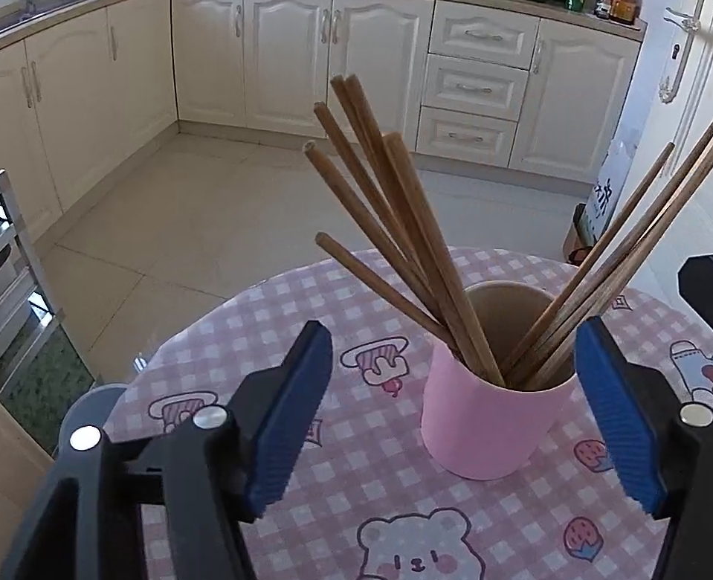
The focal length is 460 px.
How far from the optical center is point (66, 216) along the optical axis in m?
1.493

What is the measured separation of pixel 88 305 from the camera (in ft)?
4.197

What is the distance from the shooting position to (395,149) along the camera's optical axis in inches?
5.64

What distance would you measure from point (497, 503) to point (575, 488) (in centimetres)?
5.5

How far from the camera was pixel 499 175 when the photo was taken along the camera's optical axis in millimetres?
1827

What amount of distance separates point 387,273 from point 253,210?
1.332m

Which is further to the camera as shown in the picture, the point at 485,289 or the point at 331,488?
the point at 331,488

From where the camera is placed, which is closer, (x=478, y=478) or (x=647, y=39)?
(x=478, y=478)

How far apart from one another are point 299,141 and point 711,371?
6.241ft

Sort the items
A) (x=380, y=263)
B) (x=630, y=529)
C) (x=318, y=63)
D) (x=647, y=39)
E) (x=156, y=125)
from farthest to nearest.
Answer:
(x=156, y=125)
(x=318, y=63)
(x=647, y=39)
(x=380, y=263)
(x=630, y=529)

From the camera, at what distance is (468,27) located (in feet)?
4.753

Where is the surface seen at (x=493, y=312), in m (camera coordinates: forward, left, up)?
(0.256, -0.077, -0.014)

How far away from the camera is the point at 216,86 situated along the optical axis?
74.50 inches

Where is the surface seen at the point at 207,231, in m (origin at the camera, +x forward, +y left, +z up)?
(1.567, 0.536, 0.187)

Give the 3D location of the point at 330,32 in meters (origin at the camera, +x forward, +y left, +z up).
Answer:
(1.598, 0.139, 0.988)

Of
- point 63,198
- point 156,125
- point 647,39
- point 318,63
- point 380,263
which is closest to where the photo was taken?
point 380,263

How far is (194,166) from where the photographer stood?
1.871m

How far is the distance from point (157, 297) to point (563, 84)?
162.0cm

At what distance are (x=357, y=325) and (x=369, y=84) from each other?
1587 millimetres

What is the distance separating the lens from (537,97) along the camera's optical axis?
5.106ft

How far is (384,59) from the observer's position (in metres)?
1.623

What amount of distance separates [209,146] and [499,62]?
133.9cm
